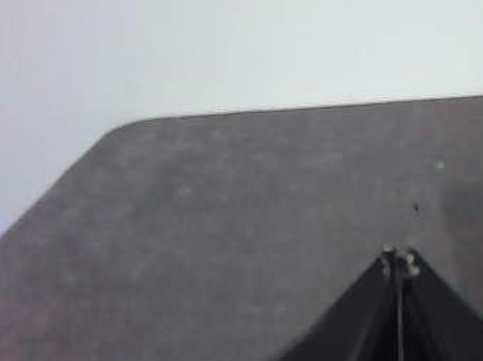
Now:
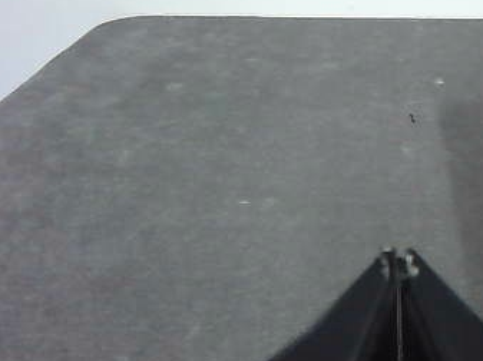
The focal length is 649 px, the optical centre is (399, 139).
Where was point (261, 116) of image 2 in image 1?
[269, 216]
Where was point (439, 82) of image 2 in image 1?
[440, 166]
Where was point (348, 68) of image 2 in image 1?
[351, 157]
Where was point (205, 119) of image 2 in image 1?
[215, 223]
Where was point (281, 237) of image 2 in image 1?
hidden
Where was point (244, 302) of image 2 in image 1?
out of view
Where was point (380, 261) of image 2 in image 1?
on the gripper
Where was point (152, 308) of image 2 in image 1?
out of view
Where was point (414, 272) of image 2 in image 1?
on the gripper
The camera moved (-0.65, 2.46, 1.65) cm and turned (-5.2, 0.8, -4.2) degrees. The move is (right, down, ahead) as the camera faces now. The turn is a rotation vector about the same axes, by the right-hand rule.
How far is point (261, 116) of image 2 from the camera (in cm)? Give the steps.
Match in image 1: (269, 216)
Lens distortion: small
Corrected for the turn = (269, 216) rotated by (5.2, -0.8, 4.2) degrees = (257, 147)
Parallax in y = 147 - 116 = 31 px
Pixels from centre = 147 - 139 = 8 px
Depth = (focal length * move down - pixels from centre * move ahead) / parallax = (649 * 2.46 - 8 * 1.65) / 31 = (1596.54 - 13.2) / 31 = 1583.34 / 31 = 51.1 cm
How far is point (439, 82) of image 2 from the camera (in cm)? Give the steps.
Match in image 1: (440, 166)
Lens distortion: small
Corrected for the turn = (440, 166) rotated by (5.2, -0.8, 4.2) degrees = (431, 110)
Parallax in y = 110 - 82 = 28 px
Pixels from centre = 110 - 139 = -29 px
Depth = (focal length * move down - pixels from centre * move ahead) / parallax = (649 * 2.46 - (-29) * 1.65) / 28 = (1596.54 - (-47.85)) / 28 = 1644.39 / 28 = 58.7 cm
